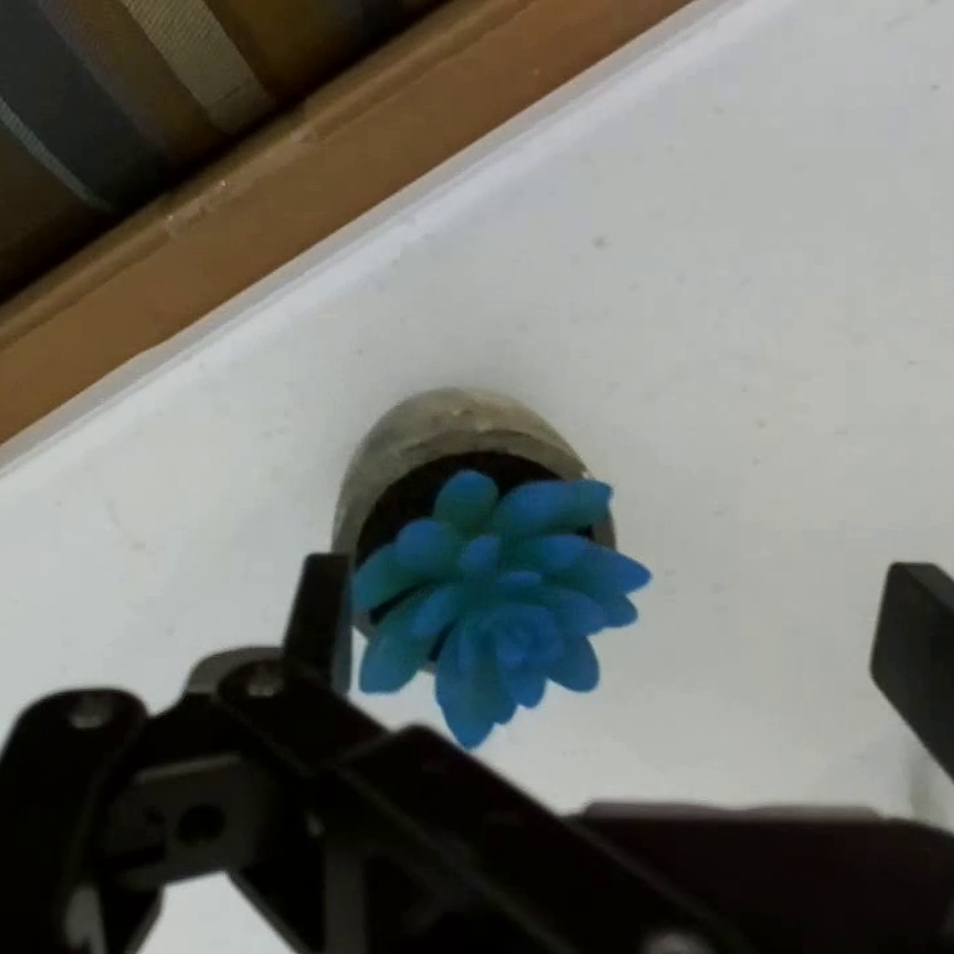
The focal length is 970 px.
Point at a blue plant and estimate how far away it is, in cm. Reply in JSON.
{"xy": [498, 587], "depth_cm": 18.3}
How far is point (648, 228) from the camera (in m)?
0.23
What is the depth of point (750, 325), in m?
0.24
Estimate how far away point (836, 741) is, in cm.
29.4
